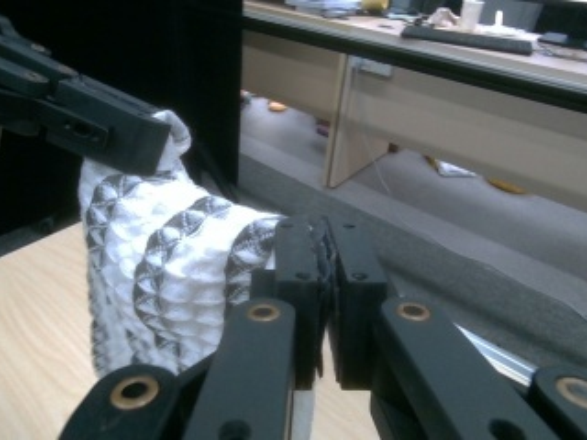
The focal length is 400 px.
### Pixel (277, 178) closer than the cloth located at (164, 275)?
no

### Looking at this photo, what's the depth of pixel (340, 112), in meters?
1.719

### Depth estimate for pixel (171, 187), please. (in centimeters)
15.0

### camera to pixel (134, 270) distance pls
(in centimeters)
12.7

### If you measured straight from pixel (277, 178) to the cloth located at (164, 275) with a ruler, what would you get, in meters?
1.885

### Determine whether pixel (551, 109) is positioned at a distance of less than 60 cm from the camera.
no

